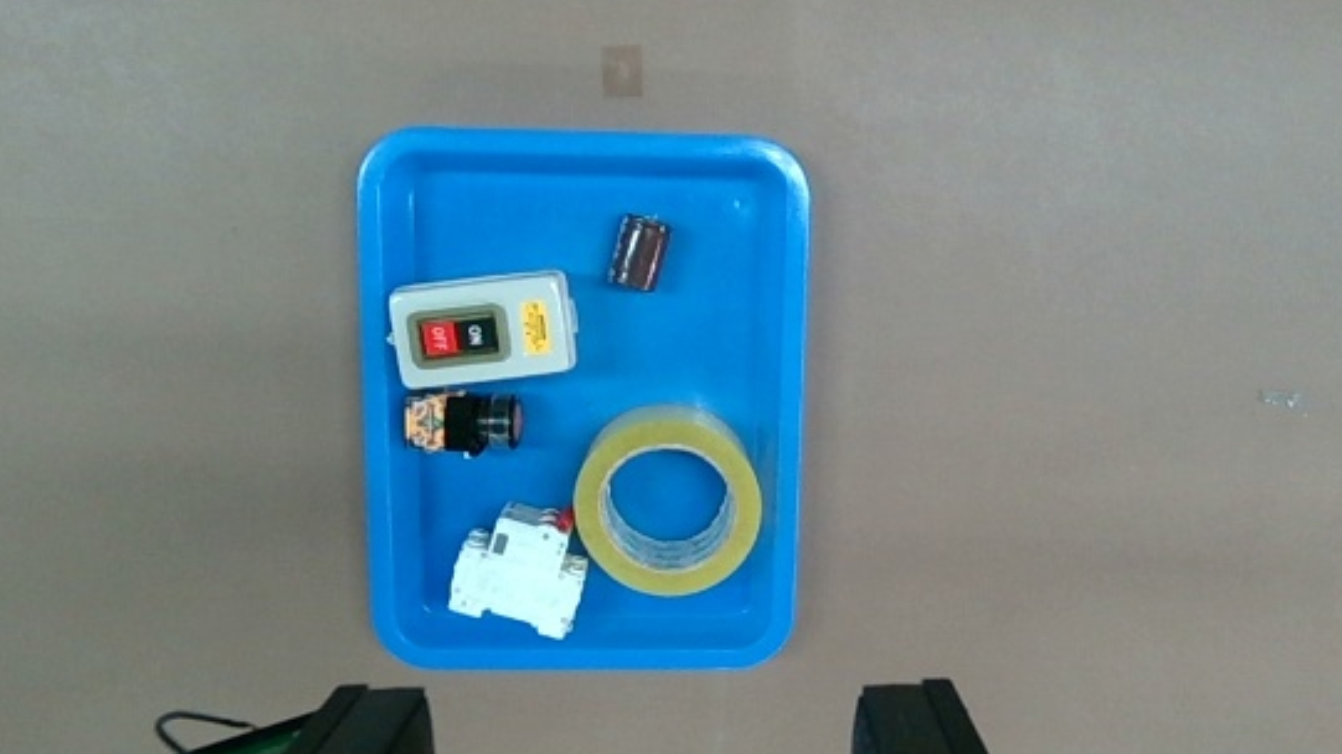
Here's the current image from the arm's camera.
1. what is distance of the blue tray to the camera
22.9 in
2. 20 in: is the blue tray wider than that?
No
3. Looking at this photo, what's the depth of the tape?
23.0 in
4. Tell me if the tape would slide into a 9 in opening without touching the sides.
Yes
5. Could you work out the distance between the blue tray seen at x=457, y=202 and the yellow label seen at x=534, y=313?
3.7 in
